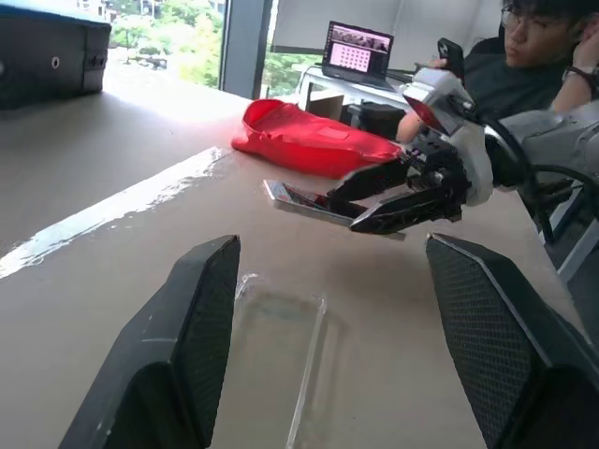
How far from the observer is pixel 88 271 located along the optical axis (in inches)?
9.63

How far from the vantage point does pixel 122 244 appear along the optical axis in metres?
0.276

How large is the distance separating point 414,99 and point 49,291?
10.78 inches

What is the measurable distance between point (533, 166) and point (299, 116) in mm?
363

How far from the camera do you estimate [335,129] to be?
0.540 metres

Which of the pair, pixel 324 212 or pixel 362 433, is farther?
pixel 324 212

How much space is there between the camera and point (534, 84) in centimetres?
93.7

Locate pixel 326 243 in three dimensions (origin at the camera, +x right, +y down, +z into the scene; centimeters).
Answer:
(2.3, 1.5, 32.5)

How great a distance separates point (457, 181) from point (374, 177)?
0.073 meters

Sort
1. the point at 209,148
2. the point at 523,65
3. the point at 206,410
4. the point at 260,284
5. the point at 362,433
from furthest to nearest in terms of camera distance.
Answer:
the point at 523,65
the point at 209,148
the point at 260,284
the point at 362,433
the point at 206,410

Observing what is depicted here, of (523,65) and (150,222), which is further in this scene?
(523,65)

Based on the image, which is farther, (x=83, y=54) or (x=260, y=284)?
(x=83, y=54)

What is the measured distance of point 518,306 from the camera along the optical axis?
0.064 metres

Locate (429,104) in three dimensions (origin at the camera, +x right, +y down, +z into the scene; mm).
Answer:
(90, -85, 257)

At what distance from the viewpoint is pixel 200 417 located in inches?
2.59

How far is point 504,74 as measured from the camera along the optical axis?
3.174ft

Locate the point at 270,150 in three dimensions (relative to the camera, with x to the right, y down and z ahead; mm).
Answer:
(-36, -95, 462)

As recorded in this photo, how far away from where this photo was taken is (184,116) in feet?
1.888

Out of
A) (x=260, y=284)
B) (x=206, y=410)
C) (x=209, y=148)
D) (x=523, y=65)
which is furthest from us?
(x=523, y=65)

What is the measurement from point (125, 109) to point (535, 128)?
0.532 m

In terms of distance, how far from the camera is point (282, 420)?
0.591ft

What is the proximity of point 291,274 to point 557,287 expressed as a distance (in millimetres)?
252

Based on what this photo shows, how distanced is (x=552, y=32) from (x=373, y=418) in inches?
41.90
